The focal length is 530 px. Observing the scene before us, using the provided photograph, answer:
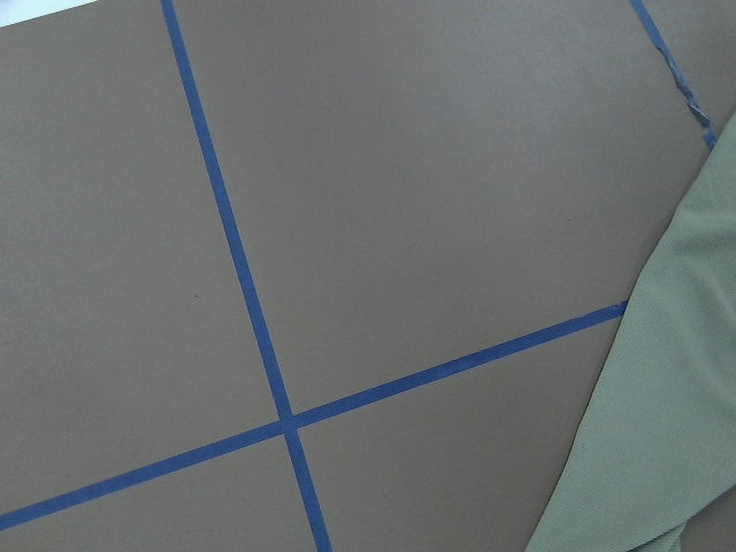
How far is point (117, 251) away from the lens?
415mm

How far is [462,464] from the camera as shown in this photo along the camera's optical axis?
0.384m

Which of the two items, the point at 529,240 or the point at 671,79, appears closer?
the point at 529,240

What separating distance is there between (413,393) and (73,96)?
0.371 meters

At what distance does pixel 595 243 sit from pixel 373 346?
19.4 centimetres

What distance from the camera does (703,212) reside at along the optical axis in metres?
0.430

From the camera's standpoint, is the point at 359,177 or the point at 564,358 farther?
the point at 359,177

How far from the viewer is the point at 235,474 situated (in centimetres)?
37.9

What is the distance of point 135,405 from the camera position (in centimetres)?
38.8

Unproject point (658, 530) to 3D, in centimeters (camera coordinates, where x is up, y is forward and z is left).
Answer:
(-17.5, 37.0, -20.1)

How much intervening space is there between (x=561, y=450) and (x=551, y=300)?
11.0 cm

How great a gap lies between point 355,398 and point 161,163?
0.799ft

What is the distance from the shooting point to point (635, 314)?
16.08 inches

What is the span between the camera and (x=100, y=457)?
37.9cm

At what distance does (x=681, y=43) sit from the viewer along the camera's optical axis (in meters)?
0.470

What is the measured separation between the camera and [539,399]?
0.395 m

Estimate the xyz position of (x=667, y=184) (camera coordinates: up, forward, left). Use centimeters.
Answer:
(7.8, 43.7, -24.5)

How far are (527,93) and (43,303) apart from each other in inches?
16.64

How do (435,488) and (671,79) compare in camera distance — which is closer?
(435,488)

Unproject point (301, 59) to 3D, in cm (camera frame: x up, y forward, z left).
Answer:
(18.8, 45.8, 5.7)

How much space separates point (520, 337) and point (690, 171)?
0.204 m
